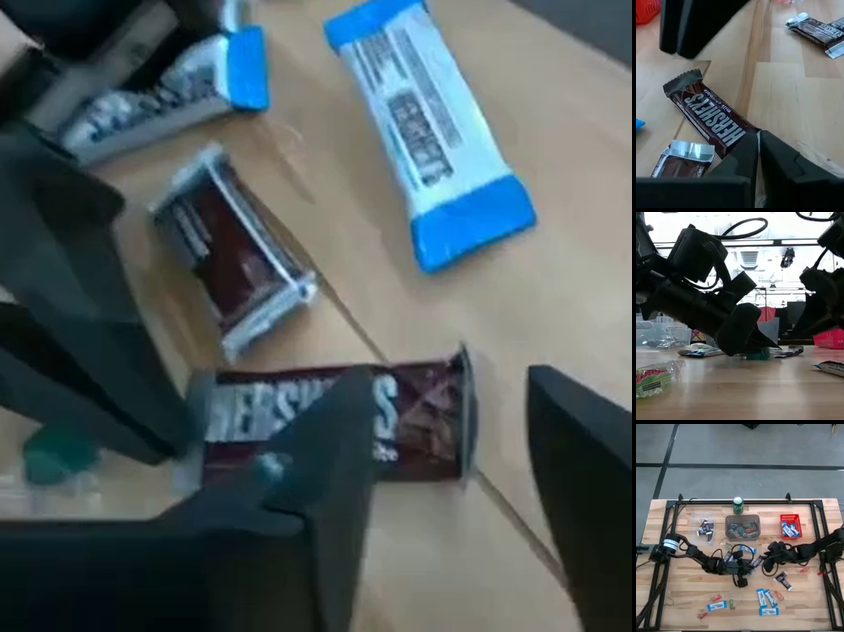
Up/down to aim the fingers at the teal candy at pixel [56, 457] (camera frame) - down
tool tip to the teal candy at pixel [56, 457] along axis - 0.038 m
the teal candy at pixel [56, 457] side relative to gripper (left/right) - left
